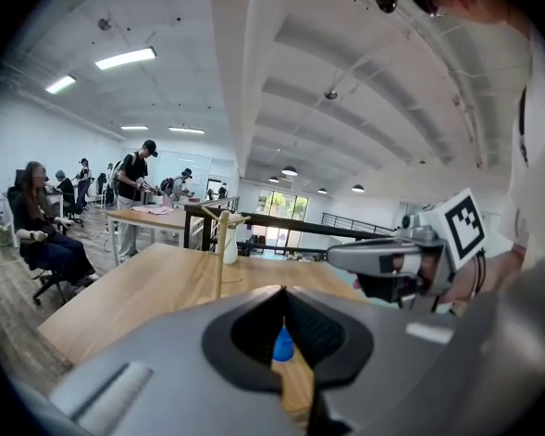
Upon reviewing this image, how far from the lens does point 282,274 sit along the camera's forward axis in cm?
75.7

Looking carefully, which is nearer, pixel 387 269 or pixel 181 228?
pixel 387 269

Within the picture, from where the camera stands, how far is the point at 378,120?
2.657 metres

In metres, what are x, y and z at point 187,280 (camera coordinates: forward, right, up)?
(0.527, -0.370, -0.272)

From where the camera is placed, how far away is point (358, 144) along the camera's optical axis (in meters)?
4.111

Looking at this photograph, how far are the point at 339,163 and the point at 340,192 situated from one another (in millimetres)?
1695

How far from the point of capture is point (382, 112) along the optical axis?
230.3cm

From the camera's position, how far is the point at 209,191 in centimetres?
423.8

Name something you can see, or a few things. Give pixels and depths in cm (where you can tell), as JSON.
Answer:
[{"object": "blue cup", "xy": [282, 344]}, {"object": "mug tree", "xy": [223, 250], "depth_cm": 38.9}]

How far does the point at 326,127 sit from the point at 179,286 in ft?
16.138

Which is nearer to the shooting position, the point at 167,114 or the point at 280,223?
the point at 280,223

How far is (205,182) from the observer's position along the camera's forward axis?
4909mm

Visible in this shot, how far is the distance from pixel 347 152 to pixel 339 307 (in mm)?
5836

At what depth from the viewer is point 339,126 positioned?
3493mm

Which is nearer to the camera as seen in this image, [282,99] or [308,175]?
[282,99]

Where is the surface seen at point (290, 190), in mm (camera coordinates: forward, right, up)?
(6390, 817, 1301)

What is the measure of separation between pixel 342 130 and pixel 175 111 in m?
5.639

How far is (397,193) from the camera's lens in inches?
169.72
